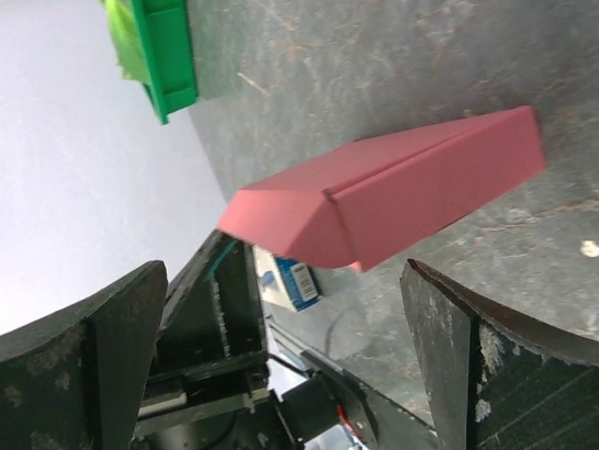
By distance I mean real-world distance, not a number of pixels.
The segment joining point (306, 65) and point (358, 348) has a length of 26 cm.
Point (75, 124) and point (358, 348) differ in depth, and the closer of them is point (358, 348).
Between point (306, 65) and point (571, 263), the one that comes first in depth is point (571, 263).
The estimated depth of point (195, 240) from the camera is 79 cm.
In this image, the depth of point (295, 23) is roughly 27 cm.
